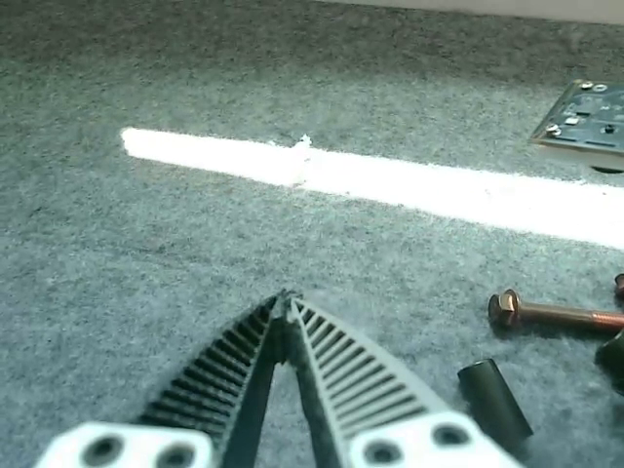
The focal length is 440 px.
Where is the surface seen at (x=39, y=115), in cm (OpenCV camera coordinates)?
(-20.2, -8.8, 32.7)

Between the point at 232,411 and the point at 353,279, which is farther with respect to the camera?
the point at 353,279

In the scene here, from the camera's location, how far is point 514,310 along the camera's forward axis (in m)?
0.21

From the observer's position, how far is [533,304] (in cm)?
21.8

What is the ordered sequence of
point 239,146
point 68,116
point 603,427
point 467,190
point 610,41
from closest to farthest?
point 603,427 < point 467,190 < point 239,146 < point 68,116 < point 610,41

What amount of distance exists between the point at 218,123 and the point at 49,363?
18.5 cm

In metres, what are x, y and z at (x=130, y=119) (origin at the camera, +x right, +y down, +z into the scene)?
(-0.132, -0.083, 0.321)

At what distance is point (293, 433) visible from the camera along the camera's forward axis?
0.643 feet

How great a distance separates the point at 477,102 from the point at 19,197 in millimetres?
318

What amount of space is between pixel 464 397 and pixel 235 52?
31.0 cm

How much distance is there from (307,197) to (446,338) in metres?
0.12

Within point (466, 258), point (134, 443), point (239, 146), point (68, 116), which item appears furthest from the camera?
point (68, 116)

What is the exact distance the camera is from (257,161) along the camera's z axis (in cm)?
29.4

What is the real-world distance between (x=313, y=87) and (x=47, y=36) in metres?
0.25

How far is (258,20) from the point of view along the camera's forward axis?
1.295ft

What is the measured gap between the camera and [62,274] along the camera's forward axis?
0.808 feet

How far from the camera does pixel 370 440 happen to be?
2.86 inches

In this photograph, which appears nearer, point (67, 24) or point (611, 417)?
point (611, 417)

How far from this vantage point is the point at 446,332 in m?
0.22

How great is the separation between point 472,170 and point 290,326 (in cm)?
21.2

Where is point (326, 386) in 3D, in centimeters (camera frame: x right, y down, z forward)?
(0.3, 3.1, 9.1)

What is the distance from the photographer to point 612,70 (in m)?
0.34

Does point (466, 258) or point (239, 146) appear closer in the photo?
point (466, 258)
